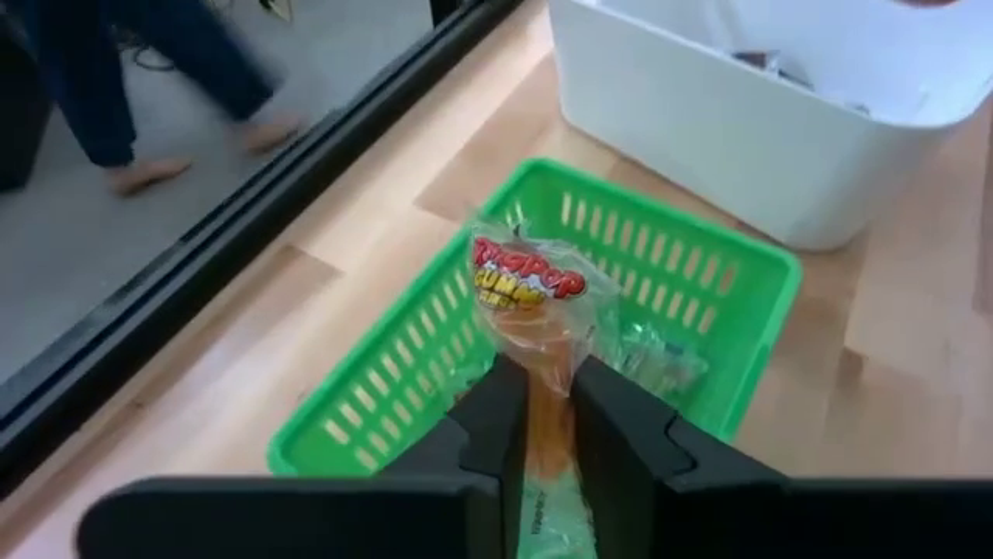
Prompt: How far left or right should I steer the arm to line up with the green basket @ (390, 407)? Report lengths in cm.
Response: left 5.1

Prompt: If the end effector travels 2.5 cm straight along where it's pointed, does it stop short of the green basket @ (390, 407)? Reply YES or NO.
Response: YES

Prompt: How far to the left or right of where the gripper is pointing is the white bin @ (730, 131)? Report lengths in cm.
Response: right 9.1

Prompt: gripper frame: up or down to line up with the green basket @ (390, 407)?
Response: down

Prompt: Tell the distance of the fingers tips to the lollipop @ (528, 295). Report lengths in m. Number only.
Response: 0.021

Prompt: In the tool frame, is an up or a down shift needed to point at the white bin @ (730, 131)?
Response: up

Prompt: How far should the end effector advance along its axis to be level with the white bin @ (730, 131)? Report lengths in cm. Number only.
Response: 13.4

